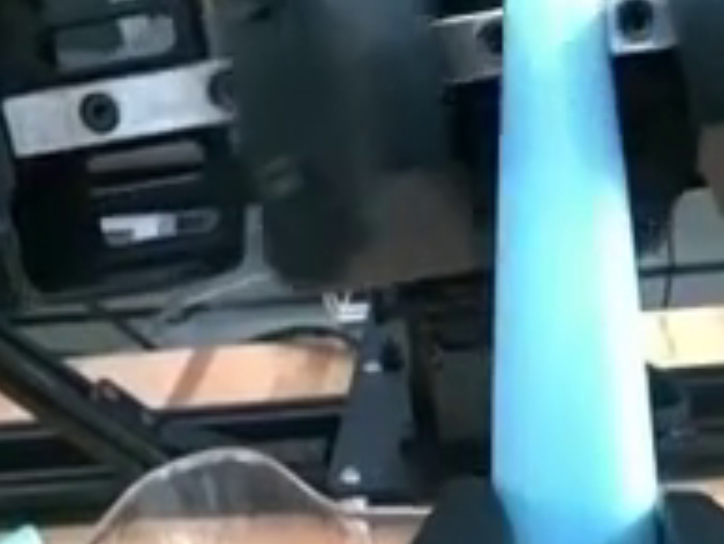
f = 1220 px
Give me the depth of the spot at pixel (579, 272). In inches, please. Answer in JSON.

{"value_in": 4.4}

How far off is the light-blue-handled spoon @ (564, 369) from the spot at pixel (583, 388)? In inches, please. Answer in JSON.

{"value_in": 0.1}

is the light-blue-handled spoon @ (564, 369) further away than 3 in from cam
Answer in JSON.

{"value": true}

